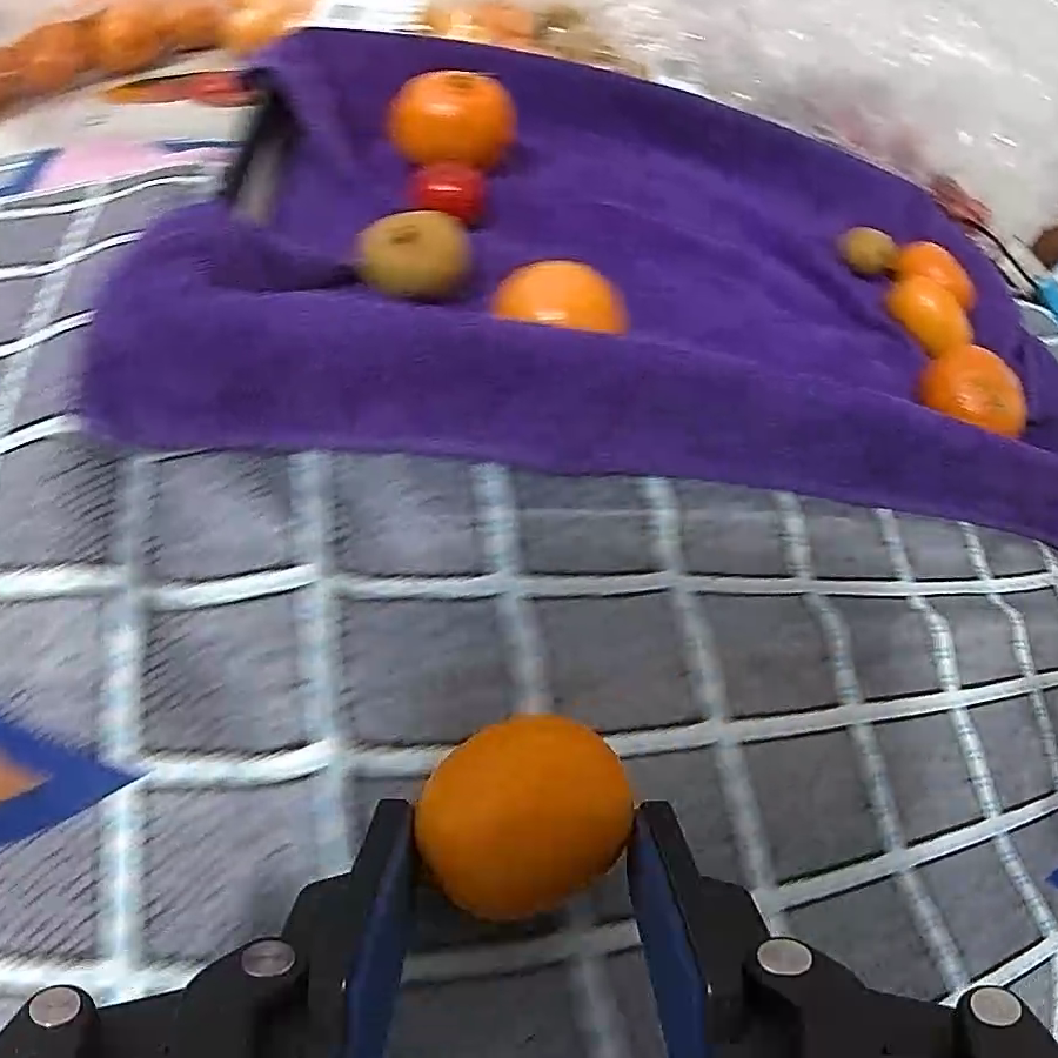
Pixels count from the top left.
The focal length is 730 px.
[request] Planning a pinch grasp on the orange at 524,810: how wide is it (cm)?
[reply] 3.4
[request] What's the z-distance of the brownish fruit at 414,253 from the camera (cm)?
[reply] 16.7
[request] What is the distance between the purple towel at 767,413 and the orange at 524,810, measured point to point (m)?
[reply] 0.120
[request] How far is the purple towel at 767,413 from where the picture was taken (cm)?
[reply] 16.8
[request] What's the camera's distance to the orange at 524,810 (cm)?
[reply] 10.4
